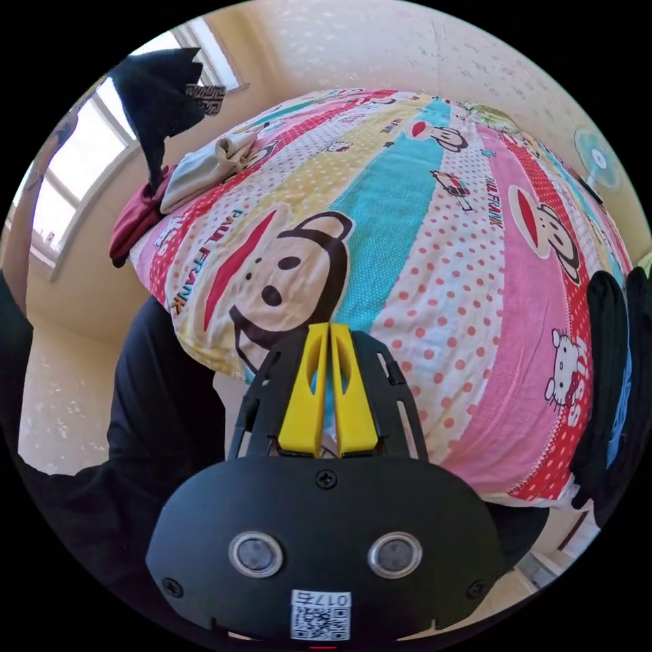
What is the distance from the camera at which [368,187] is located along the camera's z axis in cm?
20.6

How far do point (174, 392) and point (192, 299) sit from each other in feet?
0.500

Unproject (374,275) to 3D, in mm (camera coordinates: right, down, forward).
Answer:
(44, -51, 164)

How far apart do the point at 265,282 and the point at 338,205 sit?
12.8cm

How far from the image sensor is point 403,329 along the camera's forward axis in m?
0.145

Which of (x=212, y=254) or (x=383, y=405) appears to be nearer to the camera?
(x=383, y=405)

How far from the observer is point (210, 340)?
18.9cm

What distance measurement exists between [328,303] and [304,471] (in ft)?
0.430

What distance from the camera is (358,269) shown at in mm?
167

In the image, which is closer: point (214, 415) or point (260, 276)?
point (260, 276)

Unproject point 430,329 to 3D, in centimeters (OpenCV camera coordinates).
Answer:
(8.6, -0.2, 14.1)

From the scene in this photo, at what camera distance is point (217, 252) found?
207mm

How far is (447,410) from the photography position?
11.8cm

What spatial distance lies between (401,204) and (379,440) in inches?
9.64

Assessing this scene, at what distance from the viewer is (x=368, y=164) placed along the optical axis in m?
0.226

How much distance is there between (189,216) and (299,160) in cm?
22.4

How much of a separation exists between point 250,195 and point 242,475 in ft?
1.106

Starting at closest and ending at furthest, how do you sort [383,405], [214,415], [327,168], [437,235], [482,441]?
[383,405]
[482,441]
[437,235]
[327,168]
[214,415]

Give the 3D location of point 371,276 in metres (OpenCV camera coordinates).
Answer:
(0.042, -0.050, 0.164)

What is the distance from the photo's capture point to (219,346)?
185 mm

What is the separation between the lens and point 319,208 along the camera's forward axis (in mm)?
200

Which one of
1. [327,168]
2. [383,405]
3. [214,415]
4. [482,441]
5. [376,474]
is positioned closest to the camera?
[376,474]

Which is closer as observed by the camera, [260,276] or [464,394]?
[464,394]
